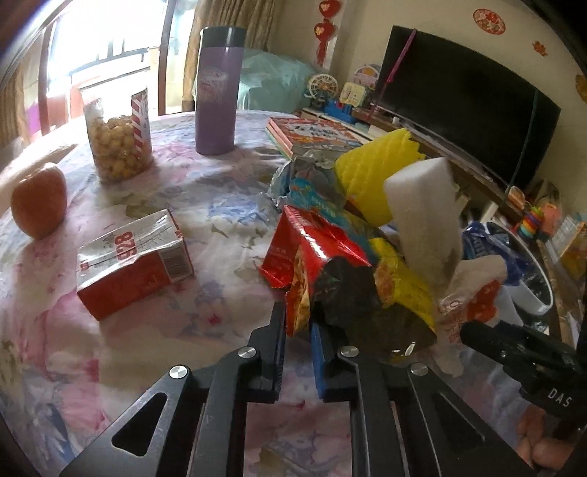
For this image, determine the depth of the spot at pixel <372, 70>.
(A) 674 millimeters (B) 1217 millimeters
B

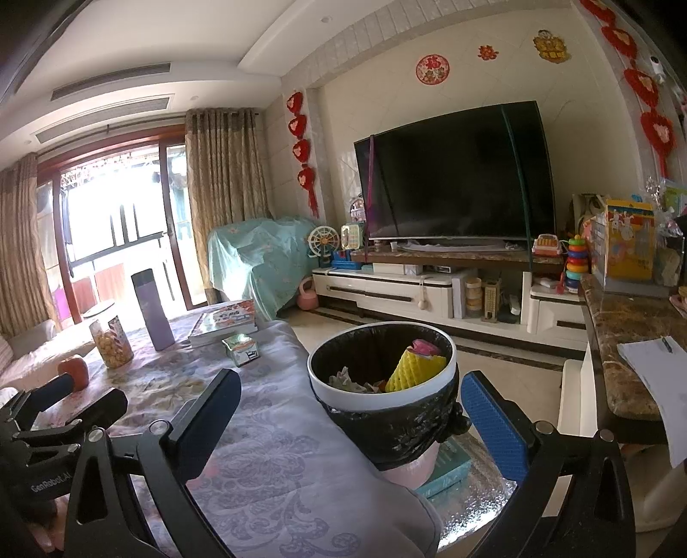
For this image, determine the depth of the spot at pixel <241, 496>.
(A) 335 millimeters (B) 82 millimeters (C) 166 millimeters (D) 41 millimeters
C

